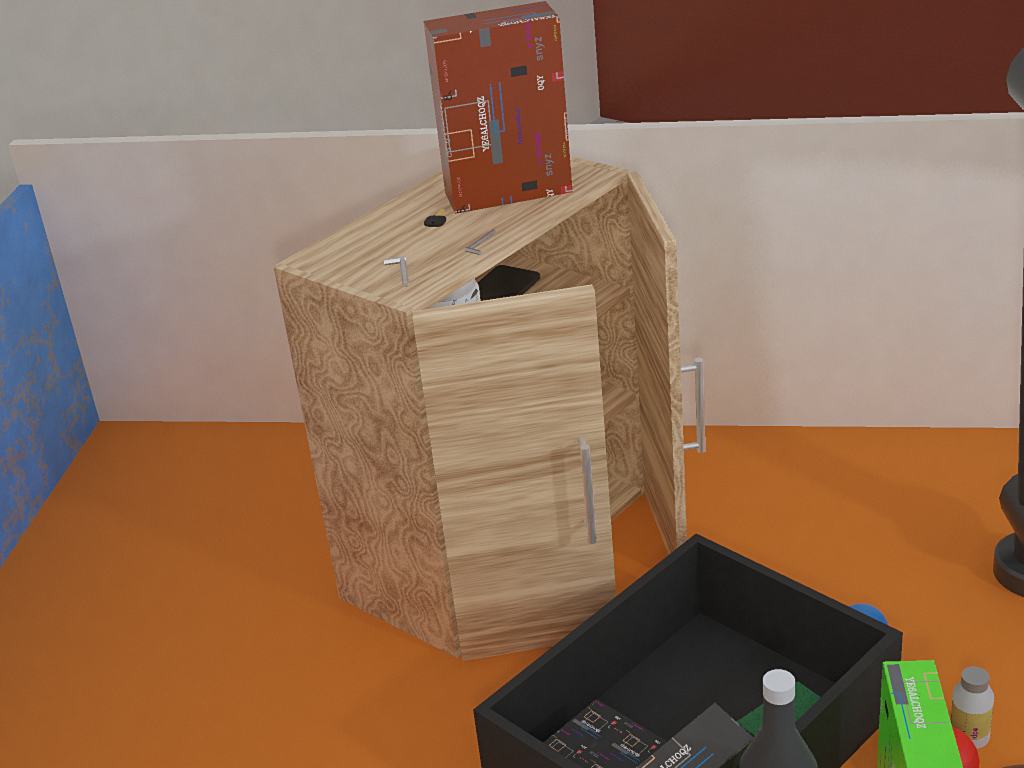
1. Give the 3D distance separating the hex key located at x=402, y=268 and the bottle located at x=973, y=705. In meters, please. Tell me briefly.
About 0.81m.
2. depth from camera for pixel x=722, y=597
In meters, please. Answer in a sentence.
It's about 1.90m away.
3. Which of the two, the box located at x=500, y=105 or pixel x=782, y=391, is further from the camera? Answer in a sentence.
The farther one is pixel x=782, y=391.
